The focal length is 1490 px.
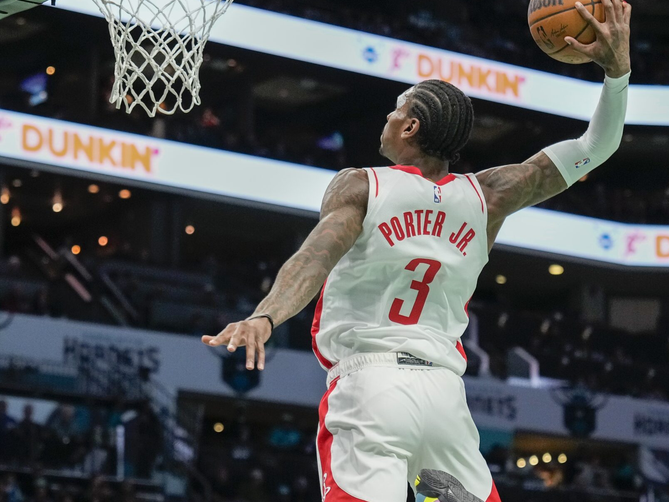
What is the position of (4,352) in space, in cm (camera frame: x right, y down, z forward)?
(-507, 157, 2298)

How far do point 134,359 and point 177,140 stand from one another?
18.0 feet

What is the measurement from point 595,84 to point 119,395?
1501cm

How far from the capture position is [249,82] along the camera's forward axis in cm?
3299

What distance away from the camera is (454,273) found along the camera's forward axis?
18.1 feet

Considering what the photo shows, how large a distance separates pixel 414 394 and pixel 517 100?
90.2 ft

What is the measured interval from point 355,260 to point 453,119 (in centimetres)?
66

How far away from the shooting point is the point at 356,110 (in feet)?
114

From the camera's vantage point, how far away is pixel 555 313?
35.9 m

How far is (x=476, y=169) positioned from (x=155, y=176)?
9900 mm

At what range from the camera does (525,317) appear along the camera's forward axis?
103 ft

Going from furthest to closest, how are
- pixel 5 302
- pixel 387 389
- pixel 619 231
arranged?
pixel 619 231
pixel 5 302
pixel 387 389

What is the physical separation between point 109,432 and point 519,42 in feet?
56.9

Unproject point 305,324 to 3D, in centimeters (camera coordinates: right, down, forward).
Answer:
(-54, 136, 2756)

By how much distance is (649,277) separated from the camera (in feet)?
119

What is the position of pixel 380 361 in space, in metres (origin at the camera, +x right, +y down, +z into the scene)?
(0.17, 0.40, 5.41)

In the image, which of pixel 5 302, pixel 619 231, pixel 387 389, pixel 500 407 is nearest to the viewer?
pixel 387 389

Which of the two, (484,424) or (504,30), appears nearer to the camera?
(484,424)

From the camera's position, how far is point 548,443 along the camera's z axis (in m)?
30.3

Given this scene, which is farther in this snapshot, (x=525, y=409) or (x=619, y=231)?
(x=619, y=231)

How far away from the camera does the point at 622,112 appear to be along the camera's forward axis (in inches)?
230

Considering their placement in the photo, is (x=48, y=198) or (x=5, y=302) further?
(x=48, y=198)

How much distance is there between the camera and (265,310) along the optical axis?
4.86 meters
